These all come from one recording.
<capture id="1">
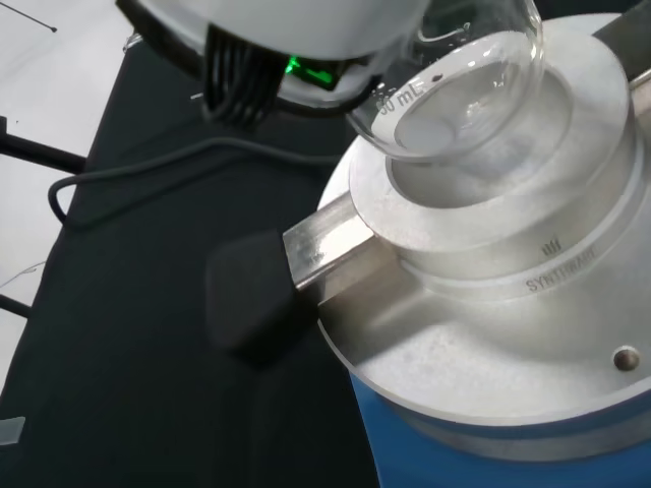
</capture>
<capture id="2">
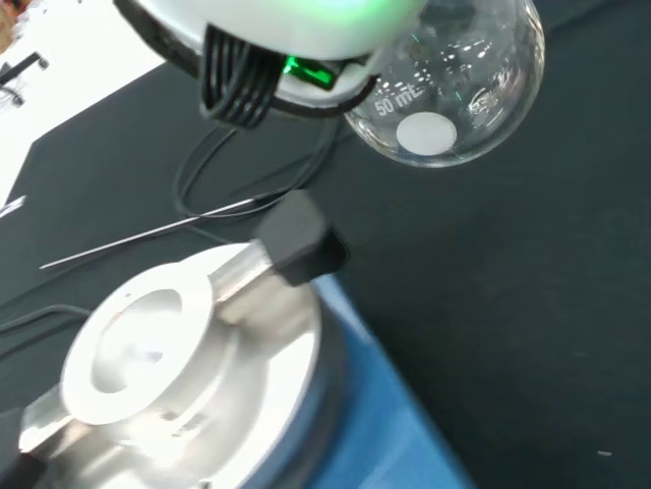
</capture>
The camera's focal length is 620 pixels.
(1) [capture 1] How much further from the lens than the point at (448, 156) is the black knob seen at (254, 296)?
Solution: 0.1 feet
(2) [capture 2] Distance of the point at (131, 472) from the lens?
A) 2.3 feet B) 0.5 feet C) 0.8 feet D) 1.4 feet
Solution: C
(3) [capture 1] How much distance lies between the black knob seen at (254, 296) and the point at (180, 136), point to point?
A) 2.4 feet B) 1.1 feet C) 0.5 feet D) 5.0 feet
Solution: B
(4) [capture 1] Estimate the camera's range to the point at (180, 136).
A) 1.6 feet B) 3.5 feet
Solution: A
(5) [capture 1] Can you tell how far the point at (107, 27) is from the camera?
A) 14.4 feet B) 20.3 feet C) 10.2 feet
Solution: C
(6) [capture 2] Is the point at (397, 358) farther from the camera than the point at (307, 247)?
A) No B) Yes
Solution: B
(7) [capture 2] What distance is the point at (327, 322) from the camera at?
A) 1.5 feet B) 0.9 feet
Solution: B
